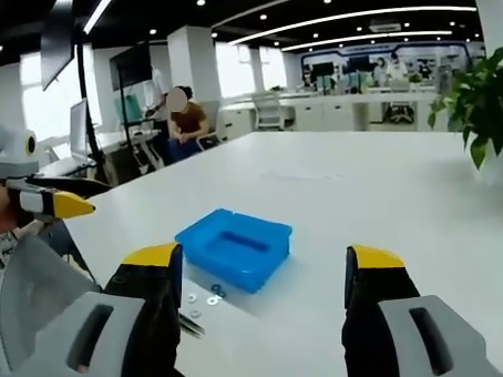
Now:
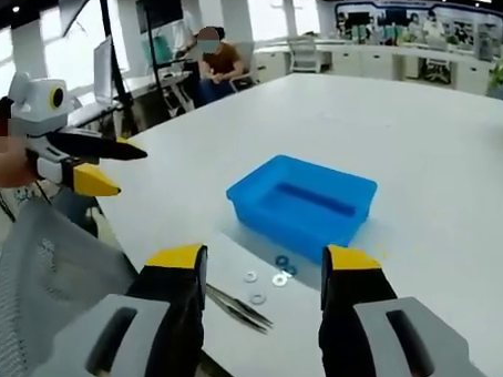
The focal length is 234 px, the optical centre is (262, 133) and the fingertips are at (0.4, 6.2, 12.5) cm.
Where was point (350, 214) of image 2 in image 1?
[266, 251]
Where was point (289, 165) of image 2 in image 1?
[227, 217]
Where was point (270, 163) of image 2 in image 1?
[212, 215]
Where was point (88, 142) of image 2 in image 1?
[63, 183]
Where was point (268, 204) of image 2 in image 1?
[211, 247]
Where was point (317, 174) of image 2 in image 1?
[247, 223]
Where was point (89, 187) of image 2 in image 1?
[67, 210]
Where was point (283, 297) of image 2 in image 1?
[215, 313]
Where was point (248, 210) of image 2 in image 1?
[193, 251]
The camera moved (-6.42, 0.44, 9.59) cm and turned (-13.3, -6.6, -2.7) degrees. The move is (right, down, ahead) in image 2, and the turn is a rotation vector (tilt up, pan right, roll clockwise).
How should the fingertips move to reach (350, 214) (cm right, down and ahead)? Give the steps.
Same point in image 1: (266, 251)
Lens distortion: too large to triangulate
Estimated depth ≈ 29.3 cm
Right of the camera ≈ 12.1 cm
Down from the camera ≈ 11.1 cm
Offset = (right, down, depth) - fingertips = (12.1, 11.1, 29.3) - (0.4, 6.2, 12.5) = (11.7, 4.9, 16.8) cm
Is that point where the fingertips would close? no
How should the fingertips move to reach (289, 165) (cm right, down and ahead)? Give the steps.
Same point in image 1: (227, 217)
Lens distortion: too large to triangulate
Estimated depth ≈ 36.1 cm
Right of the camera = (x - centre x) × depth / focal length = (289 - 262) × 36.1 / 234 = 4.2 cm
Down from the camera = (y - centre y) × depth / focal length = (165 - 133) × 36.1 / 234 = 4.9 cm
Offset = (right, down, depth) - fingertips = (4.2, 4.9, 36.1) - (0.4, 6.2, 12.5) = (3.8, -1.3, 23.6) cm
Is that point where the fingertips would close? no
